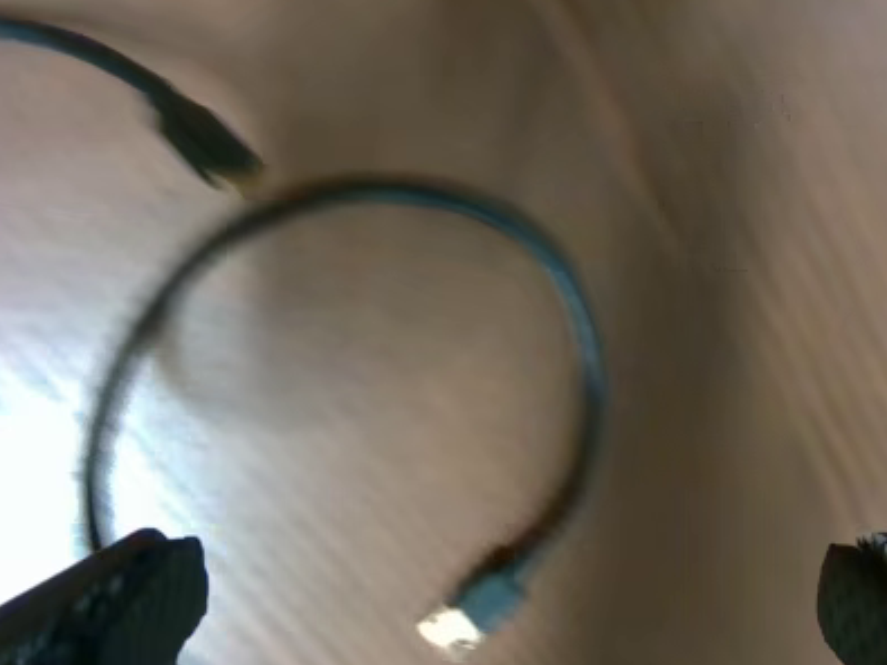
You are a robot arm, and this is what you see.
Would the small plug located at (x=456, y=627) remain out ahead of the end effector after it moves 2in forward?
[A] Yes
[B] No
[A]

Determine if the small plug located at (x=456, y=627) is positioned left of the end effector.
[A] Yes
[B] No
[A]

